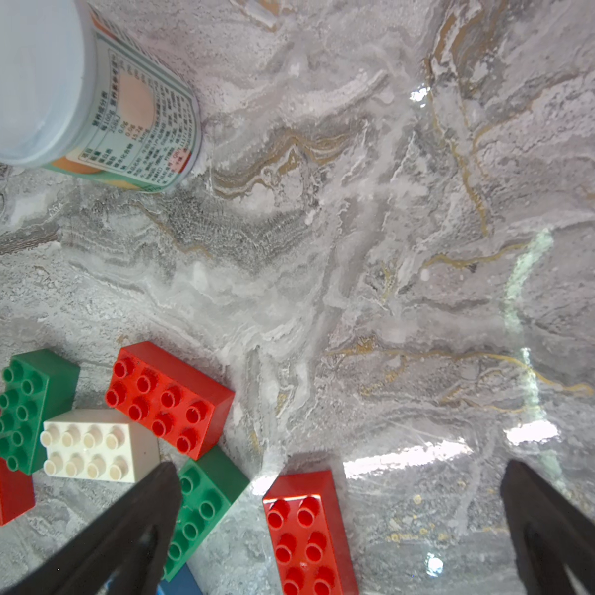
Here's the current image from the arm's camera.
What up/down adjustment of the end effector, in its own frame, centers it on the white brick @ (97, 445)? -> down by 2.7 in
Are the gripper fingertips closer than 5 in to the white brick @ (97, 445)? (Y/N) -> N
